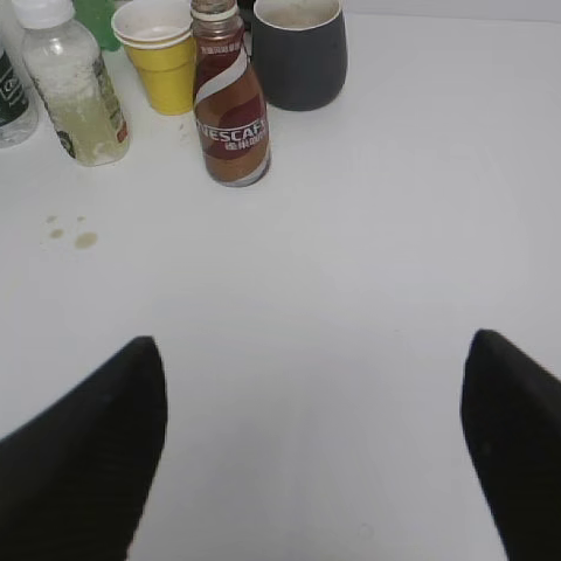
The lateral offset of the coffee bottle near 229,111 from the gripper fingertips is 5.7 centimeters to the left.
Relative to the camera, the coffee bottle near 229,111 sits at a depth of 41.8 centimeters.
